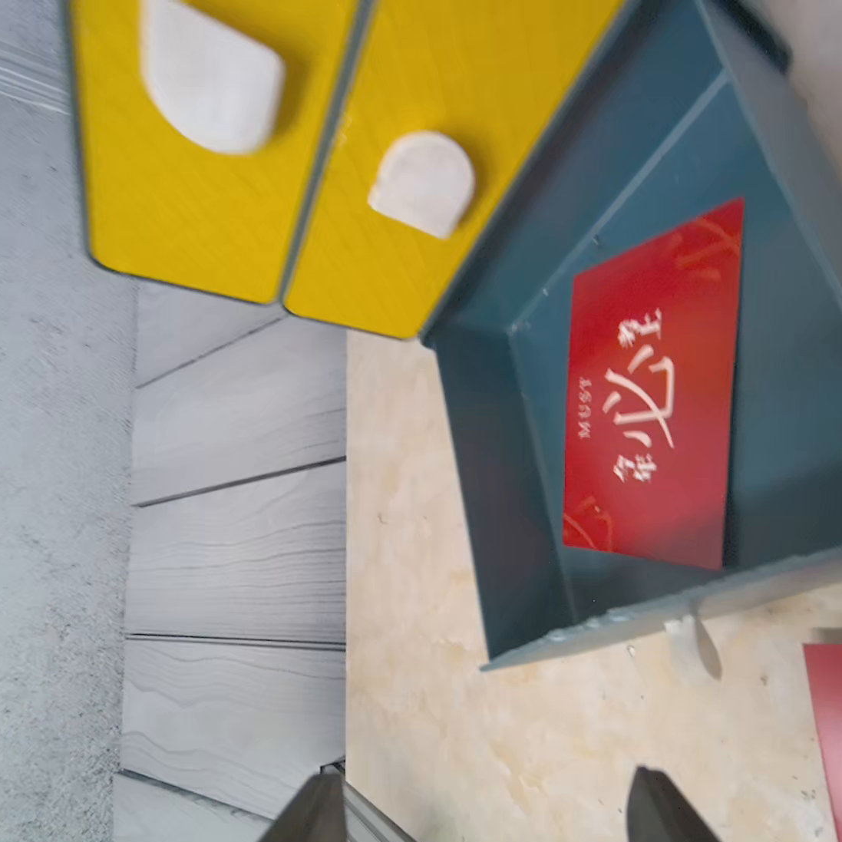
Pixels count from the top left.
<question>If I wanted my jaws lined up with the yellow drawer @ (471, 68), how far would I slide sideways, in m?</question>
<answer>Left: 0.008 metres.</answer>
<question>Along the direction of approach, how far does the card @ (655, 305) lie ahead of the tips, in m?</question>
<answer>0.182 metres.</answer>
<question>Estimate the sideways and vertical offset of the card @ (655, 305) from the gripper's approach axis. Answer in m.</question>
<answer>Right: 0.073 metres, up: 0.050 metres.</answer>
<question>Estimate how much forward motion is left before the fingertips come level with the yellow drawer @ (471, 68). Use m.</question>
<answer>0.150 metres.</answer>
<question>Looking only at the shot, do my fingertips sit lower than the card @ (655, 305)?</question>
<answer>Yes.</answer>
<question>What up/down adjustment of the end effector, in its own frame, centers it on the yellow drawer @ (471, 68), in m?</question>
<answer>Up: 0.126 metres.</answer>
